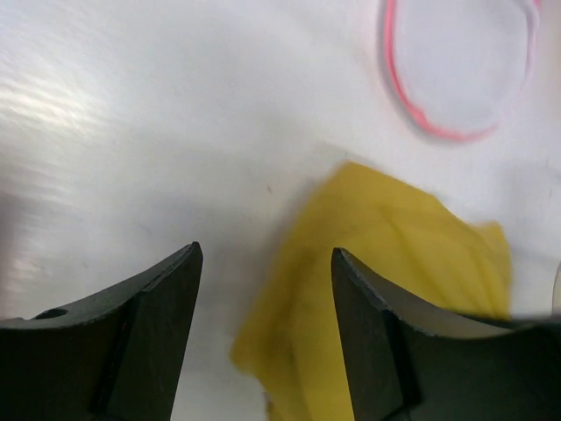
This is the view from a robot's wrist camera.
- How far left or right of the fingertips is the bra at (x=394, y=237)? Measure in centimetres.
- right: 9.0 centimetres
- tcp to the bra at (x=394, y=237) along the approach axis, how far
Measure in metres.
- ~0.065 metres
